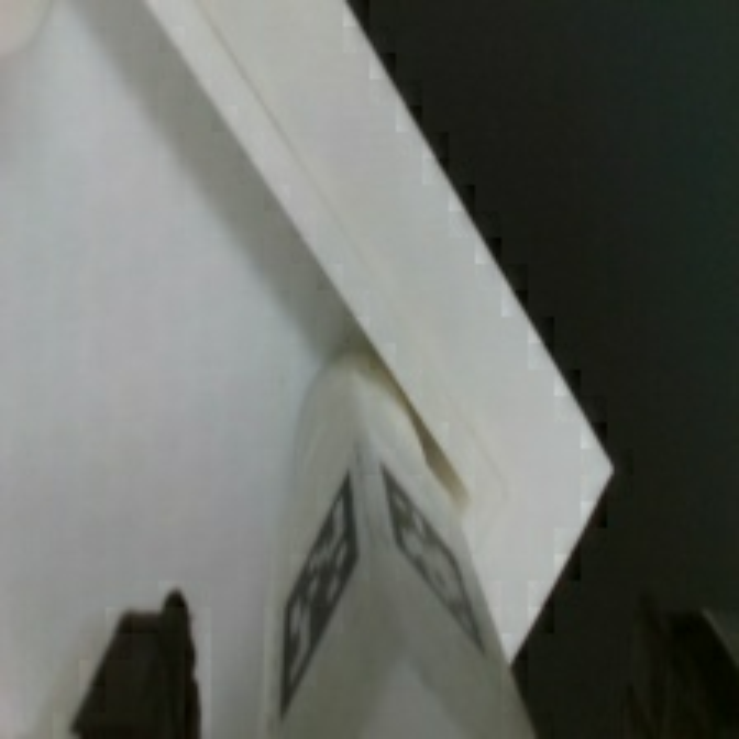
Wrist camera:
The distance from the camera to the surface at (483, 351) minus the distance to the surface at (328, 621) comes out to 0.044 m.
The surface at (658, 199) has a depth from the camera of 0.155 m.
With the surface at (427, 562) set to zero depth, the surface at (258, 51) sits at 0.025 m.
